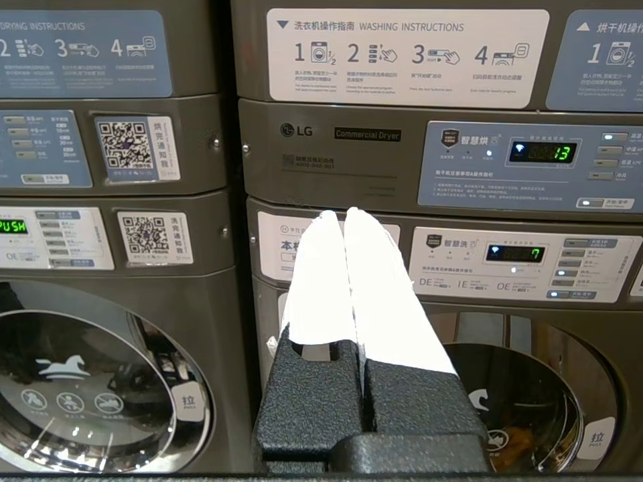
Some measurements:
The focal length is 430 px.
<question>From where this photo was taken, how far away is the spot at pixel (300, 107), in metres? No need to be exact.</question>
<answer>0.51 metres.</answer>
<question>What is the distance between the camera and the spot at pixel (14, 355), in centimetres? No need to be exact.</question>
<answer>78 centimetres.</answer>
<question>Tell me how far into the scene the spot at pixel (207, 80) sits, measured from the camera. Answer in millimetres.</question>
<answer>544 millimetres.</answer>
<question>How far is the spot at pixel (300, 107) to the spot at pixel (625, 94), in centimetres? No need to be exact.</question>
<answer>35 centimetres.</answer>
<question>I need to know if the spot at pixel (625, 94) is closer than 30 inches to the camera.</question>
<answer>Yes.</answer>
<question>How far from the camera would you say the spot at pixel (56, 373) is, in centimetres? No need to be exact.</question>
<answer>79 centimetres.</answer>
